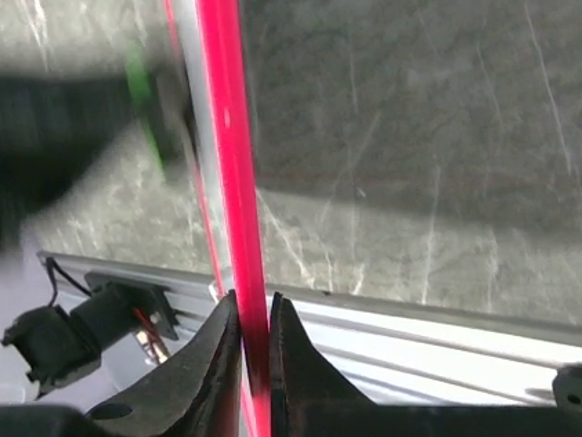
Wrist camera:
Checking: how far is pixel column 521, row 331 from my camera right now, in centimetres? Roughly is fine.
about 28 centimetres
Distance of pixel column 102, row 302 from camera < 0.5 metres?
no
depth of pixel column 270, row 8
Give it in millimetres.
about 292 millimetres
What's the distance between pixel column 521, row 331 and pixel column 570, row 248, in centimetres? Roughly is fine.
about 6 centimetres
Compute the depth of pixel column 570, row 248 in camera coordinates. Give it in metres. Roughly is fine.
about 0.24 metres
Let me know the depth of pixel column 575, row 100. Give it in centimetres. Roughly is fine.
about 21 centimetres
